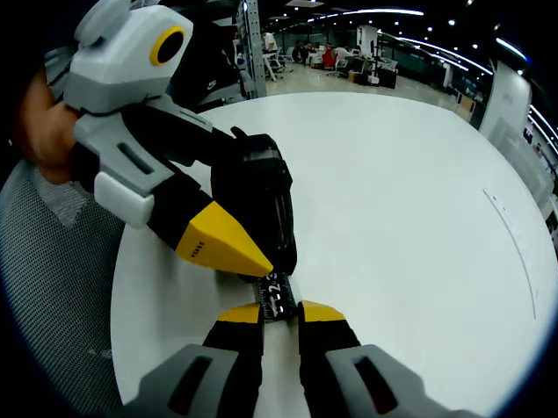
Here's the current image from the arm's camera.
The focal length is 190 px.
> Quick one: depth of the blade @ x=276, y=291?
114 mm.
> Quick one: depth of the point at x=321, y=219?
169 mm.
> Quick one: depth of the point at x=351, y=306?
116 mm.
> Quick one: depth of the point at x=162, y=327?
109 mm.
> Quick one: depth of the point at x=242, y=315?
85 mm.
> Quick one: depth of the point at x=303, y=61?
4325 mm.
